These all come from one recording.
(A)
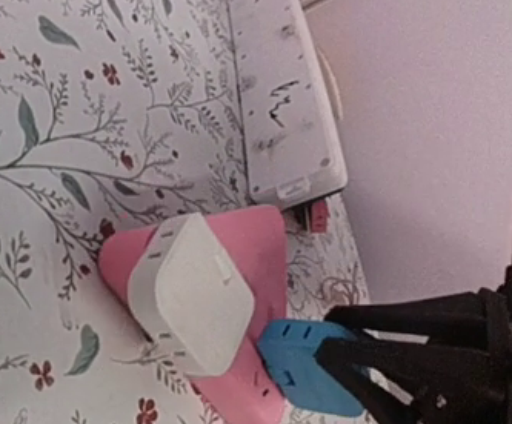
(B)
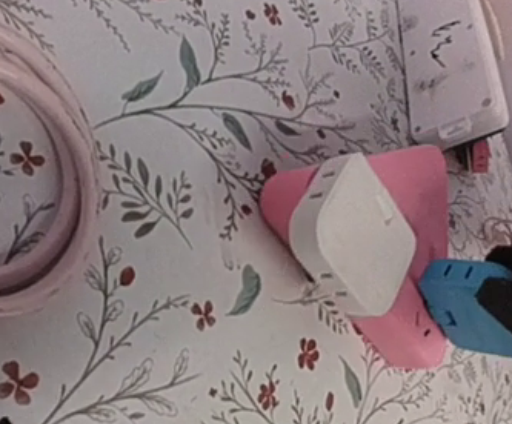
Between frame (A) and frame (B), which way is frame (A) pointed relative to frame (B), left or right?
Right.
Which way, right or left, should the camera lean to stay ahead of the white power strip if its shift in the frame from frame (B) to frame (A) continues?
Left.
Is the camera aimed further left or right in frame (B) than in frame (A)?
Left.
